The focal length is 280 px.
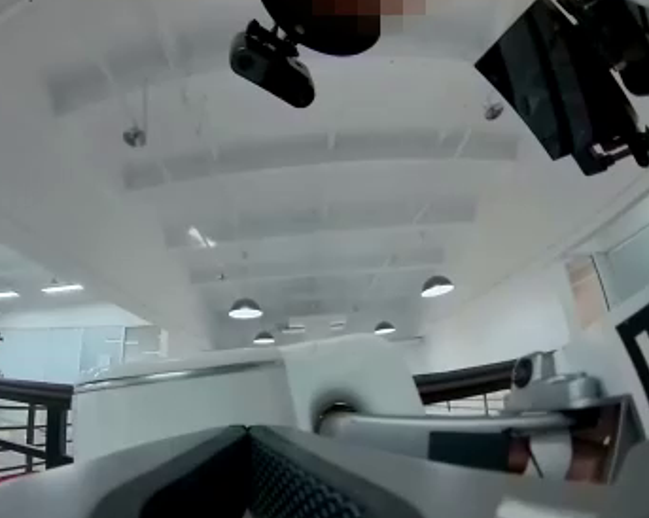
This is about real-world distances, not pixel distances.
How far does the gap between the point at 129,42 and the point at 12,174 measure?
5.207 feet

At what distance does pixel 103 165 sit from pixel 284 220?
9.948 ft

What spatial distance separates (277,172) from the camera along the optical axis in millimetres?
3866

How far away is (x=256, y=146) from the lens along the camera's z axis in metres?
3.437

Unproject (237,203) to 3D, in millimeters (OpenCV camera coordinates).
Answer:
(-1334, -902, 4296)

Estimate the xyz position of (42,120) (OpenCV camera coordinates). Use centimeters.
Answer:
(-255.6, -144.8, 170.1)

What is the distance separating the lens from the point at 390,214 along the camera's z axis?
5.212 metres

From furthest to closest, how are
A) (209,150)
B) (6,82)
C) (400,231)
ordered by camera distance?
(400,231), (209,150), (6,82)

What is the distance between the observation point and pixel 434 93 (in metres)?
3.129

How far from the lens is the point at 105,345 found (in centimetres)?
471.3

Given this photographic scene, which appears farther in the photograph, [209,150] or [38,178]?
[209,150]

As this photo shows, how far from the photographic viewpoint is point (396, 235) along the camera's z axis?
574.9cm

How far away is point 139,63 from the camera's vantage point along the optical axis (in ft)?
6.514

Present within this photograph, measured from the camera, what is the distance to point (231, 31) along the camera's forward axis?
203.9 cm

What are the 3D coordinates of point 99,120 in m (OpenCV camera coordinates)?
(-2.371, -1.644, 2.330)

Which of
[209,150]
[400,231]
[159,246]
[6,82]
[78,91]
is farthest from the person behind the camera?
[400,231]

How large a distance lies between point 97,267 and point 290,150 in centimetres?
290.4

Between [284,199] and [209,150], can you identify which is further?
[284,199]

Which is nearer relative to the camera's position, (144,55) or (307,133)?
(144,55)

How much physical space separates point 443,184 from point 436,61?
7.367ft

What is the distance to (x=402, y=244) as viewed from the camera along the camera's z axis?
6048 millimetres

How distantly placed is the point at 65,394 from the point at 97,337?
5.959m

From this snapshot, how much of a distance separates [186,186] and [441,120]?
353.0cm
